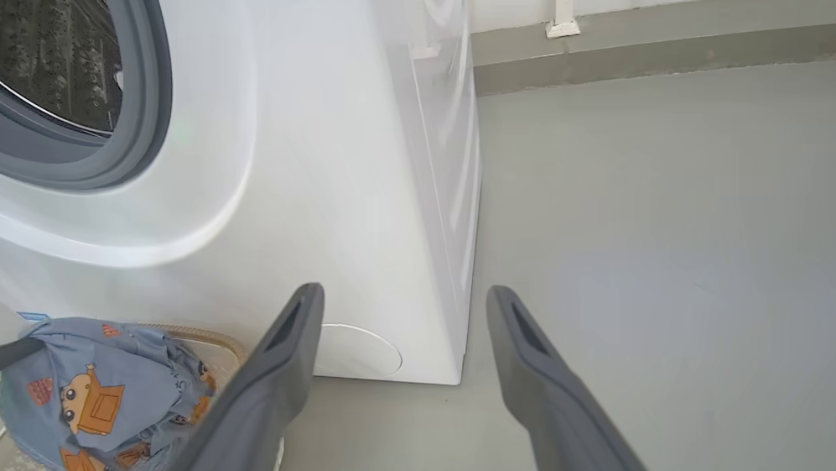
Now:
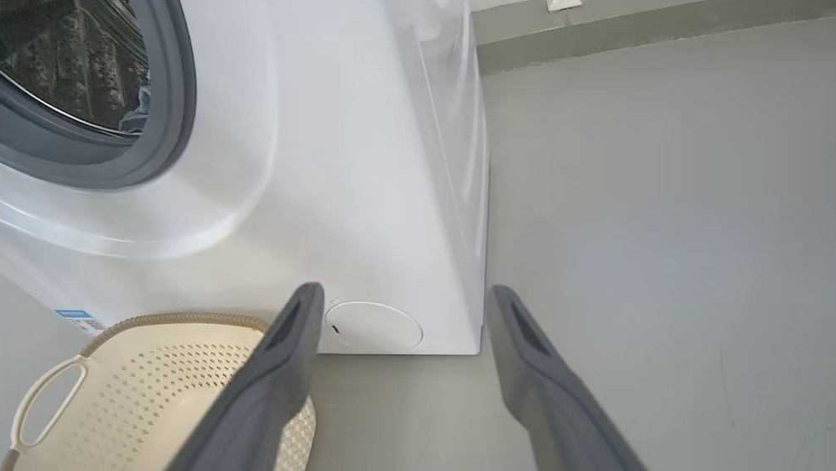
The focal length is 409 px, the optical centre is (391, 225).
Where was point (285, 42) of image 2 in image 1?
[268, 46]
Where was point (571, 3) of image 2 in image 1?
[570, 31]
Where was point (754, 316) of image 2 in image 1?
[743, 358]
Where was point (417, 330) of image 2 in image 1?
[396, 356]
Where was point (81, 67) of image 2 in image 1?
[65, 60]
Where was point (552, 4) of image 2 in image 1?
[550, 31]
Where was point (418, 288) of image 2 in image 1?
[398, 313]
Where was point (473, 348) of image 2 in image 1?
[454, 378]
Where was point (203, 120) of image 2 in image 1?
[179, 123]
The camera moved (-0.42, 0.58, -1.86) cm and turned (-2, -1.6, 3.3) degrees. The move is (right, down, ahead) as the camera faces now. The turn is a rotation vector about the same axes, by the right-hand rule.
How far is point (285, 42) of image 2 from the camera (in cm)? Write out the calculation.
Match in image 1: (268, 46)
Lens distortion: small
With the camera's turn undone = (268, 46) rotated by (2, 1.6, -3.3) degrees = (268, 37)
Parallax in x = 268 − 285 = -17 px
Pixels from centre = 268 − 391 = -123 px
Depth = (focal length × move right − pixels from centre × move ahead) / parallax = (409 × (-0.42) − (-123) × (-1.86)) / (-17) = (-171.78 − 228.78) / (-17) = -400.56 / (-17) = 23.6 cm
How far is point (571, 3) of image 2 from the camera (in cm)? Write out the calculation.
Match in image 1: (570, 31)
Lens distortion: small
With the camera's turn undone = (570, 31) rotated by (2, 1.6, -3.3) degrees = (575, 0)
Parallax in x = 575 − 571 = 4 px, too small to triangulate
Depth by eye ≈ 88.6 cm
